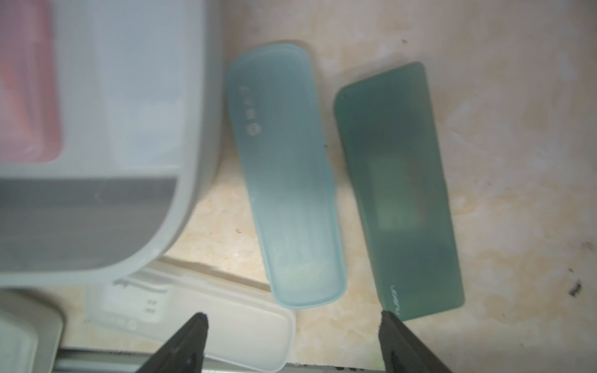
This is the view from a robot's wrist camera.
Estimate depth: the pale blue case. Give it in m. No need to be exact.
about 0.17 metres
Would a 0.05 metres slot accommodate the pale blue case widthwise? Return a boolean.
false
